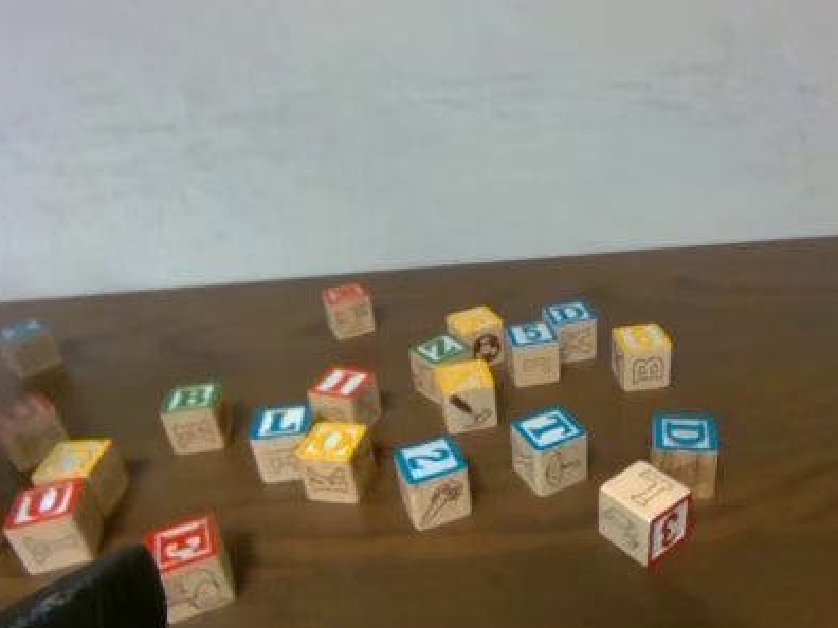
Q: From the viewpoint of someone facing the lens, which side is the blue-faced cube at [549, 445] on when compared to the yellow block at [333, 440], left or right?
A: Left.
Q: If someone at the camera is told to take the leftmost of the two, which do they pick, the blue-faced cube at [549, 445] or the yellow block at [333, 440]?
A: The yellow block.
